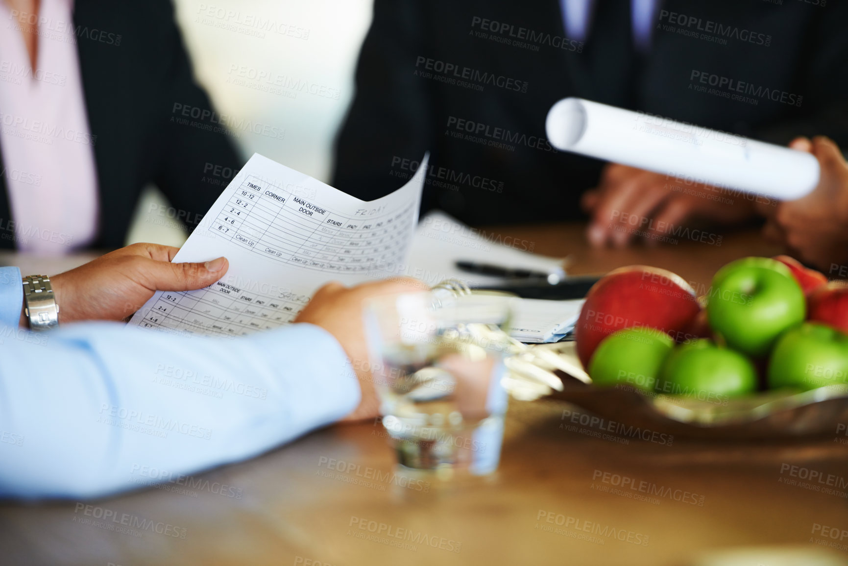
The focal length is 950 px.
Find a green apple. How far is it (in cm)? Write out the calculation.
Location: (706, 373)
Endpoints: (660, 371), (756, 374)
Apparent size = sqrt((756 - 660)^2 + (374 - 371)^2) = 96 px
True size: about 6.0 cm
Distance = focal length * true size / apparent size = 950 * 6.0 / 96 = 59.4 cm
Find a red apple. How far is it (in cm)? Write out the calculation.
Location: (635, 306)
Endpoints: (574, 327), (693, 291)
Apparent size = sqrt((693 - 574)^2 + (327 - 291)^2) = 124 px
True size: about 9.0 cm
Distance = focal length * true size / apparent size = 950 * 9.0 / 124 = 69.0 cm
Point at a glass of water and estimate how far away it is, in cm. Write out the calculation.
Location: (441, 378)
Endpoints: (429, 291), (454, 471)
Apparent size = sqrt((454 - 429)^2 + (471 - 291)^2) = 182 px
True size: about 10.8 cm
Distance = focal length * true size / apparent size = 950 * 10.8 / 182 = 56.4 cm
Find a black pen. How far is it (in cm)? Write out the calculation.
Location: (504, 271)
Endpoints: (456, 265), (559, 278)
Apparent size = sqrt((559 - 456)^2 + (278 - 265)^2) = 104 px
True size: about 10.1 cm
Distance = focal length * true size / apparent size = 950 * 10.1 / 104 = 92.3 cm
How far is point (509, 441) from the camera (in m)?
0.598
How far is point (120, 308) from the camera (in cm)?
73.4
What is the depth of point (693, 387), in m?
0.585
